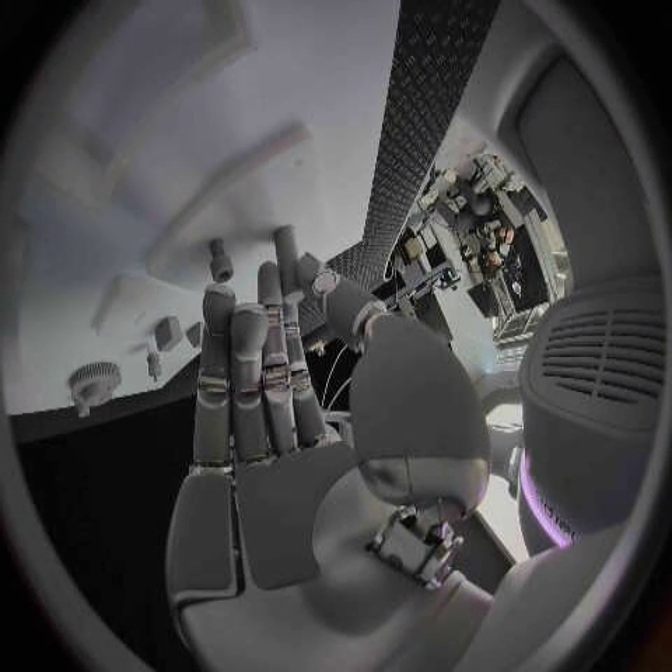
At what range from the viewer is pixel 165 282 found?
3.86 inches

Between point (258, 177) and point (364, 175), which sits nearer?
point (258, 177)

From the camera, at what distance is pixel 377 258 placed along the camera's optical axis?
1.155 ft

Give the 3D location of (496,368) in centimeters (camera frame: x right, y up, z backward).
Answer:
(341.2, -57.0, -294.6)

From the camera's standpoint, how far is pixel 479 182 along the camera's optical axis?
1535 millimetres

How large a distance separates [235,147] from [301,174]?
0.143 ft

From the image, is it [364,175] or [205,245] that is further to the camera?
[364,175]

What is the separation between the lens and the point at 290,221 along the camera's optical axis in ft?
0.42

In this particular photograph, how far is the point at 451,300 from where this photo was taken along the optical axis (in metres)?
2.99

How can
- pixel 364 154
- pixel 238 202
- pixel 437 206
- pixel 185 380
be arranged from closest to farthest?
pixel 238 202 < pixel 364 154 < pixel 185 380 < pixel 437 206

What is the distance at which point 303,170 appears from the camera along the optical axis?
9.4 cm

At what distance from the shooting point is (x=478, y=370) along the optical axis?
3.10 m

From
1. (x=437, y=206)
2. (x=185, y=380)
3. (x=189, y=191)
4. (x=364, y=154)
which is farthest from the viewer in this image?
(x=437, y=206)

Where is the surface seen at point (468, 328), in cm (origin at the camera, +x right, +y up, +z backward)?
(261.3, 9.5, -300.0)

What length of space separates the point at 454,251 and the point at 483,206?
958 millimetres

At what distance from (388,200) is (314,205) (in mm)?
105

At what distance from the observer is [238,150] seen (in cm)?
6.4

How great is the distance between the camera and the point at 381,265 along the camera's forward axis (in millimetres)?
403

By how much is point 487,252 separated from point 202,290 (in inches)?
126.00

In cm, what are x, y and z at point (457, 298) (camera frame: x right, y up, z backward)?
(231.3, 52.4, -295.5)

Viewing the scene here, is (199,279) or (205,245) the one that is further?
(199,279)

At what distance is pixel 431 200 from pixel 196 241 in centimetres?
279.7

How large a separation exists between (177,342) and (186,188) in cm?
10.5
